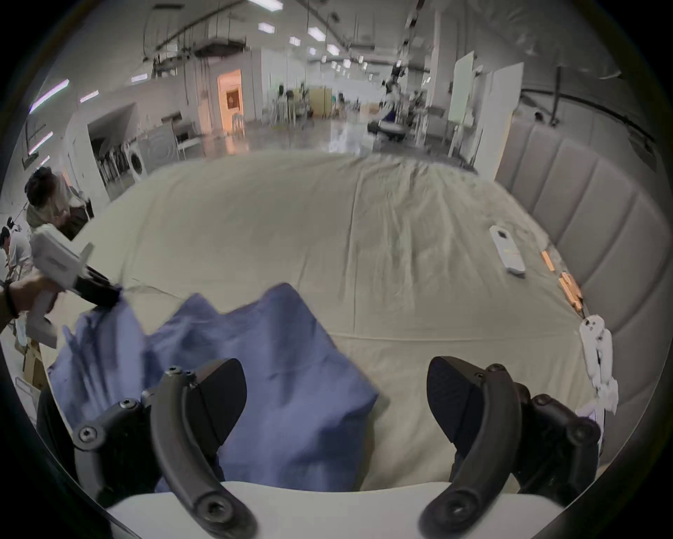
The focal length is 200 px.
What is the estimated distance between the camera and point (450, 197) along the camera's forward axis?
0.47 metres

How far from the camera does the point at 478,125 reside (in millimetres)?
2050

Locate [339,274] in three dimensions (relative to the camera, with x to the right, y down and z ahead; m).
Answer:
(0.004, 0.007, 0.271)

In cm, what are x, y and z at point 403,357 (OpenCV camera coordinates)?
(7.2, 9.5, 19.3)

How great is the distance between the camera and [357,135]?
3.53m

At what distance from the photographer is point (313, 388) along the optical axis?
6.74 inches

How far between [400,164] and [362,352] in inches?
26.99

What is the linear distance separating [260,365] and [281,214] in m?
0.28

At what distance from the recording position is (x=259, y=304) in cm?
23.2

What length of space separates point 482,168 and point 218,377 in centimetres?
323.9

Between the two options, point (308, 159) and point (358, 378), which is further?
point (308, 159)

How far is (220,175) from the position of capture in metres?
0.56

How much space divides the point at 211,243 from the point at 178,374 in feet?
1.04

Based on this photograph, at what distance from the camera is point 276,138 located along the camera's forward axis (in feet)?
11.41

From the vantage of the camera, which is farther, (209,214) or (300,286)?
(209,214)

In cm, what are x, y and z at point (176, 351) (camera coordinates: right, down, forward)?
(-18.7, 9.5, 17.0)

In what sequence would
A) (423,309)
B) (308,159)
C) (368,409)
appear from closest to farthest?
(368,409) → (423,309) → (308,159)

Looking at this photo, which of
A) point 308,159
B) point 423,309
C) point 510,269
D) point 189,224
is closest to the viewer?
point 423,309

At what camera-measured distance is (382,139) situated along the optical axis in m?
2.98

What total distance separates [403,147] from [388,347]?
3.65m

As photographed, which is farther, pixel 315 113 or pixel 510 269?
pixel 315 113

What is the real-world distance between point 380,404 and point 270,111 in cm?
717.1

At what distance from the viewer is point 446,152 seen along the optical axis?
3093mm
